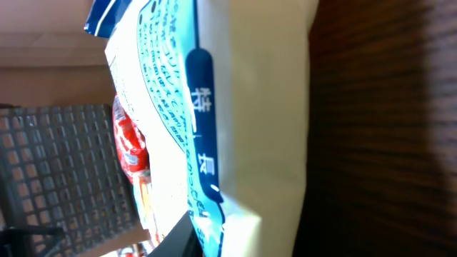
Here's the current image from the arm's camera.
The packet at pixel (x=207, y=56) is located 70 mm from the end effector's fingertips.
